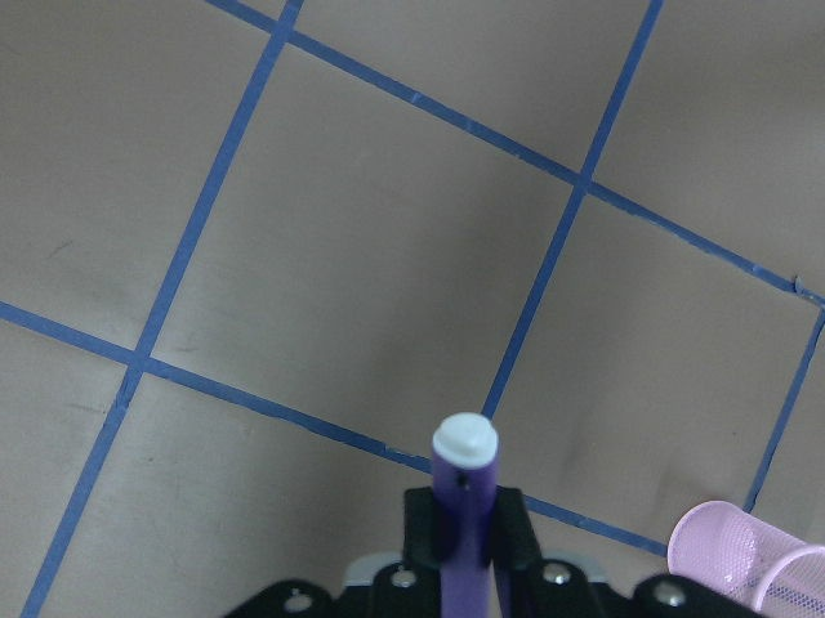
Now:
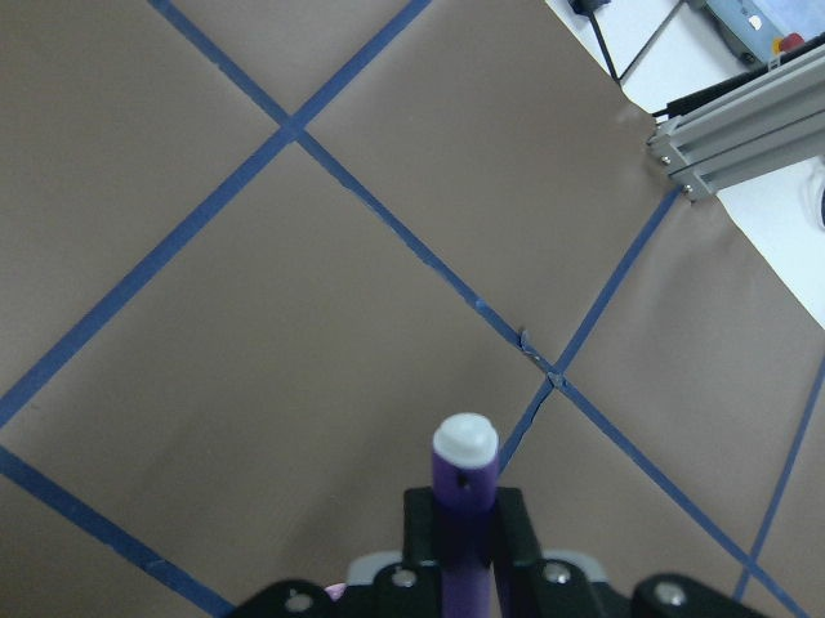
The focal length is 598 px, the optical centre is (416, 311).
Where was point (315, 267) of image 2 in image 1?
[626, 288]
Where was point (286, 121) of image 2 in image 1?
[576, 180]
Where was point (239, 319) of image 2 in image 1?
[585, 347]
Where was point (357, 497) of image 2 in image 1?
[696, 445]
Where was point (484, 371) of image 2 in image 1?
[769, 323]
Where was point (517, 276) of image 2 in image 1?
[782, 233]
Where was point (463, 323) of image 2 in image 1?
[745, 290]
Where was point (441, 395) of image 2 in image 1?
[740, 353]
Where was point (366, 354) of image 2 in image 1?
[678, 341]
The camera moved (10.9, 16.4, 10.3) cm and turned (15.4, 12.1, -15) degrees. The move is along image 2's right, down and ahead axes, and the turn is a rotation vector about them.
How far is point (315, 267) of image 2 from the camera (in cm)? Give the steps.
Same point in image 1: (626, 288)
Lens distortion: small
Without the rotation = (626, 288) rotated by (-15.4, -12.1, 15) degrees = (476, 486)
Disparity in y = 486 - 267 = 219 px
Pixels from centre = 486 - 311 = 175 px
Depth = (focal length * move down - pixels from centre * move ahead) / disparity = (598 * 16.4 - 175 * 10.3) / 219 = (9807.2 - 1802.5) / 219 = 8004.7 / 219 = 36.6 cm
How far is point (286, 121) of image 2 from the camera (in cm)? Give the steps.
Same point in image 1: (576, 180)
Lens distortion: small
Without the rotation = (576, 180) rotated by (-15.4, -12.1, 15) degrees = (452, 371)
Disparity in y = 371 - 121 = 250 px
Pixels from centre = 371 - 311 = 60 px
Depth = (focal length * move down - pixels from centre * move ahead) / disparity = (598 * 16.4 - 60 * 10.3) / 250 = (9807.2 - 618) / 250 = 9189.2 / 250 = 36.8 cm
